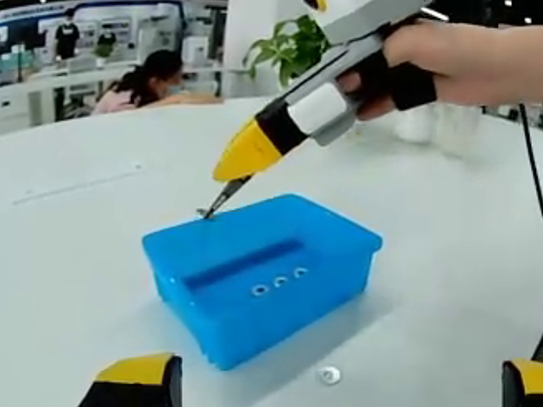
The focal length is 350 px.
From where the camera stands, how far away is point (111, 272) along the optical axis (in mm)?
316

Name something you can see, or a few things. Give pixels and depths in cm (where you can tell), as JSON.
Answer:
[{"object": "tweezers", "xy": [221, 199]}, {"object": "lone washer", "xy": [328, 376], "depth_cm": 21.7}, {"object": "blue container", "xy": [235, 325], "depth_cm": 20.5}]

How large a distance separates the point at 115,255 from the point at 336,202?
0.294m

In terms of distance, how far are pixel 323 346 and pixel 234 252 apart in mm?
124

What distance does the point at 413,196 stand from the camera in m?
0.498

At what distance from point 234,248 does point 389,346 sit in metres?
0.162

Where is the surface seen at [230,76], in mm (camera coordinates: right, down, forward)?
(-425, -1200, 3194)

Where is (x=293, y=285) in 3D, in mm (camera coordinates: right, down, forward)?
(14, 54, 226)

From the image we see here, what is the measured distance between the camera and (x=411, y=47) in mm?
180

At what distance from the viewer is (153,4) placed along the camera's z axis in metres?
4.392

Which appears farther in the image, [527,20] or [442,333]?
[527,20]

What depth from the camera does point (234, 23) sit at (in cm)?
327.5

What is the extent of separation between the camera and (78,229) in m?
0.383

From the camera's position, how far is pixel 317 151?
690 millimetres

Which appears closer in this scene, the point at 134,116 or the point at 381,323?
the point at 381,323

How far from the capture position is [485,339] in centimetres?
23.1

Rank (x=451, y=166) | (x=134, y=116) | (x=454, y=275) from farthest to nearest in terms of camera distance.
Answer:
(x=134, y=116), (x=451, y=166), (x=454, y=275)

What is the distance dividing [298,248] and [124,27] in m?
5.274
